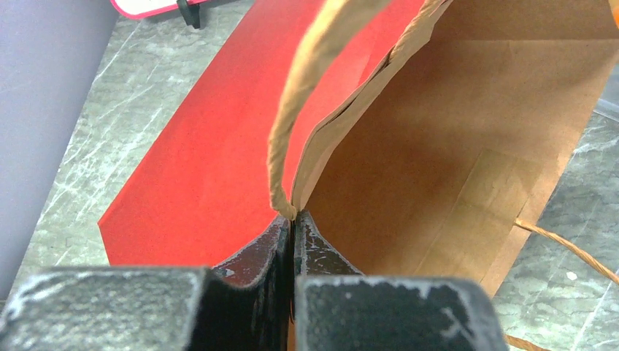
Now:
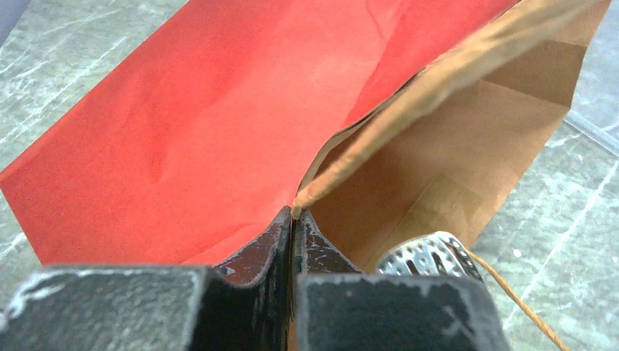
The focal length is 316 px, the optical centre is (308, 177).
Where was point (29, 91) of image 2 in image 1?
[94, 169]
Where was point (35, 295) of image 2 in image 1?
on the gripper
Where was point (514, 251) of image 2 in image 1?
[568, 273]
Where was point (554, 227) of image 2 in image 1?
[616, 242]
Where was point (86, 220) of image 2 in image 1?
hidden
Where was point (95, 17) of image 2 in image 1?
[136, 96]
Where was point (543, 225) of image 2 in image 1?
[601, 241]
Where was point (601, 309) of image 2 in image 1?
out of view
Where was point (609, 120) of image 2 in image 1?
out of view
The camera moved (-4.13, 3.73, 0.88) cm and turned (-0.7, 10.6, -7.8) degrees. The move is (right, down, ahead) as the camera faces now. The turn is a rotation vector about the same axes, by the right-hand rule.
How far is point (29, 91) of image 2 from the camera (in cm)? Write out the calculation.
In image 1: (94, 169)
Lens distortion: small
With the camera's turn undone = (94, 169) rotated by (0.7, -10.6, 7.8) degrees = (-1, 125)
Disparity in y = 125 - 91 = 34 px
Pixels from centre = 125 - 177 = -52 px
Depth = (focal length * move down - pixels from centre * move ahead) / disparity = (316 * 3.73 - (-52) * 0.88) / 34 = (1178.68 - (-45.76)) / 34 = 1224.44 / 34 = 36.0 cm
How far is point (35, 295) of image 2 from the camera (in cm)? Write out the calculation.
In image 1: it moves with the camera, so can't triangulate
Depth by eye: about 3.3 cm
